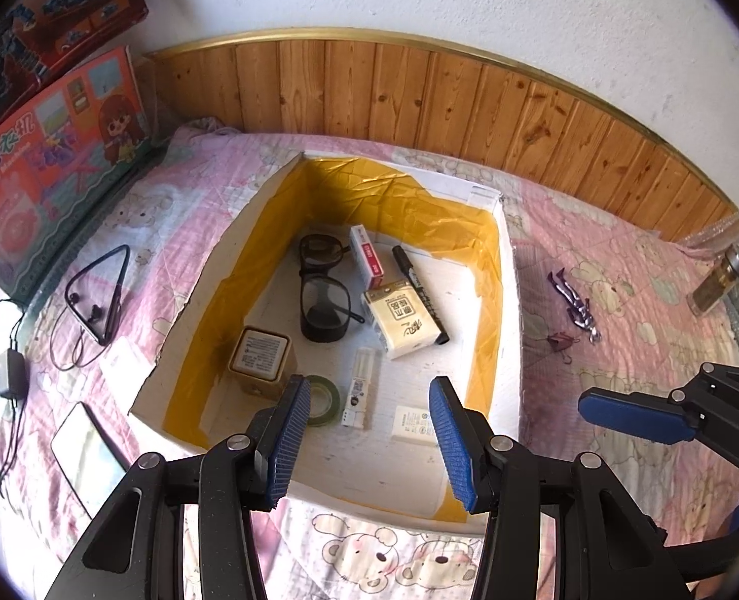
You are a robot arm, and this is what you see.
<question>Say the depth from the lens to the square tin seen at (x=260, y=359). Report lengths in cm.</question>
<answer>~24.1cm</answer>
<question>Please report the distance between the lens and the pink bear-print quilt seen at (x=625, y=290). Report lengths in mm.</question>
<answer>~400mm</answer>
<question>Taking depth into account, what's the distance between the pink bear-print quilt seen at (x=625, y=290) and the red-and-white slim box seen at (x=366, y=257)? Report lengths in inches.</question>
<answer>~17.4in</answer>
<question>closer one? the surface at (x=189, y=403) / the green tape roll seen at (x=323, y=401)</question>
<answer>The surface at (x=189, y=403)</answer>
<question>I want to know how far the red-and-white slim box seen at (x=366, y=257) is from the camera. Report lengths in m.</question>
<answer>~0.327m</answer>
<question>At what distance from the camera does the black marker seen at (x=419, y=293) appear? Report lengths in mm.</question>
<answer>~339mm</answer>
